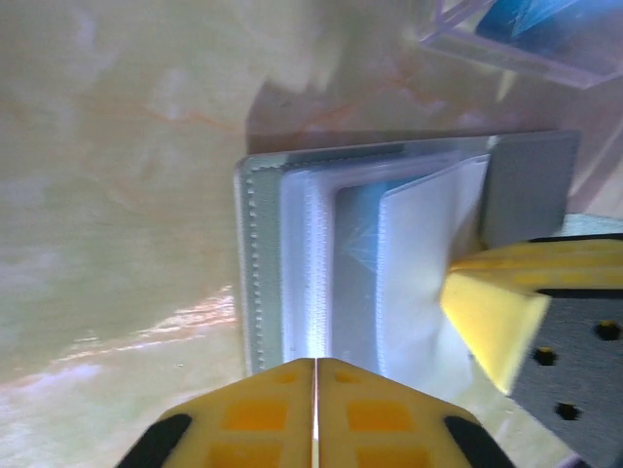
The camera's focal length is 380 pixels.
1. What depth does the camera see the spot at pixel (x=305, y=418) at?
64 millimeters.
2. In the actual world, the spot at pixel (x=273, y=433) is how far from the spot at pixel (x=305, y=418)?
6 millimeters.
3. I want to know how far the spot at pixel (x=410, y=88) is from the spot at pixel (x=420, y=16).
21 millimeters.
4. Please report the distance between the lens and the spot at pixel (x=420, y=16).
117 millimeters.
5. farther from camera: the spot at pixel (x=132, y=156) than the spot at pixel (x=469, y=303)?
Nope.
